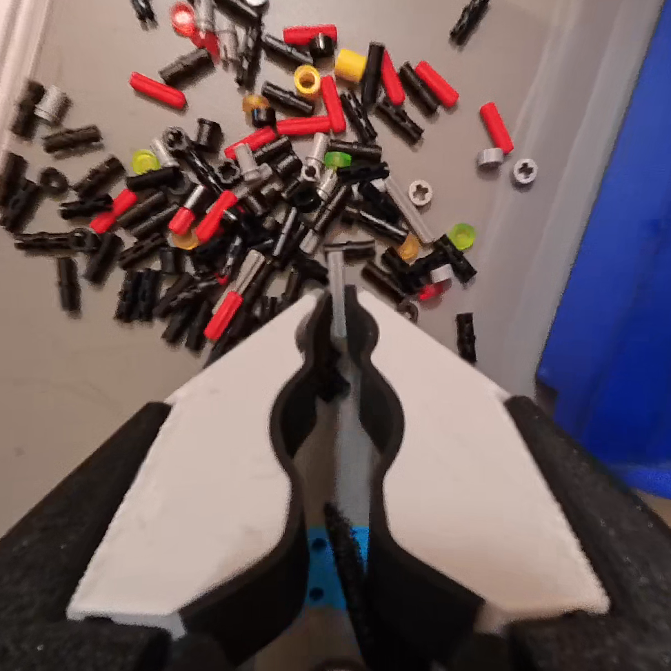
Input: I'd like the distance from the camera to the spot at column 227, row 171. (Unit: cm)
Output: 16.7 centimetres
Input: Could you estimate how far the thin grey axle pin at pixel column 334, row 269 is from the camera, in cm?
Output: 15.8 centimetres
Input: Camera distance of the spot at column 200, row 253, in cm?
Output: 16.7 centimetres
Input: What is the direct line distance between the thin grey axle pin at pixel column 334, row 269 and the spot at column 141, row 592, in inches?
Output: 4.2 inches
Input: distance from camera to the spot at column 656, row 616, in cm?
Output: 6.1 centimetres
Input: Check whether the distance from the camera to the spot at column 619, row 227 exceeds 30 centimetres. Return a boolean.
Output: False
